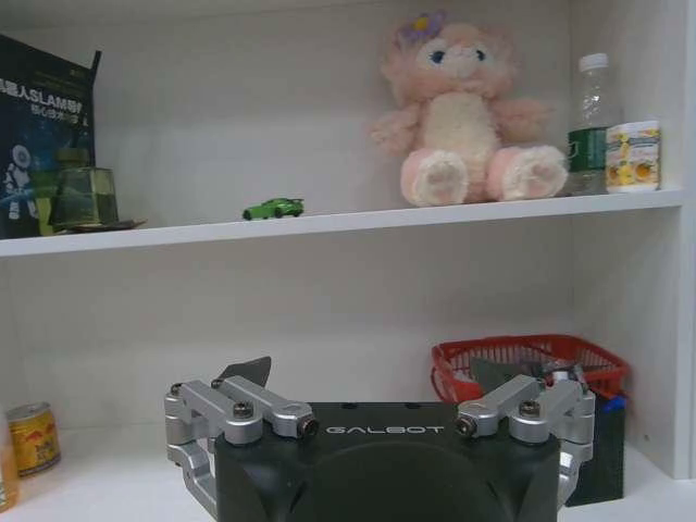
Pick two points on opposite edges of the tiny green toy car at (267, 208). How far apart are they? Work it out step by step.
Actual size ≈ 7.6 cm
Opposite edges: (244, 210), (303, 206)
Size in the image = √((303 − 244)² + (210 − 206)²) = 59 px
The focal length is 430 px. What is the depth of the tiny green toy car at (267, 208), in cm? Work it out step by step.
Depth = focal length × actual size ÷ size in the image = 430 × 7.6 ÷ 59 = 55.4 cm
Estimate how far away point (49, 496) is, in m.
0.573
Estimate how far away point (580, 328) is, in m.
0.706
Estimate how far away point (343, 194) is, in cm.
70.2
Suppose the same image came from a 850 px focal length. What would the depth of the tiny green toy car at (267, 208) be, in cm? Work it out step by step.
Depth = focal length × actual size ÷ size in the image = 850 × 7.6 ÷ 59 = 109.5 cm
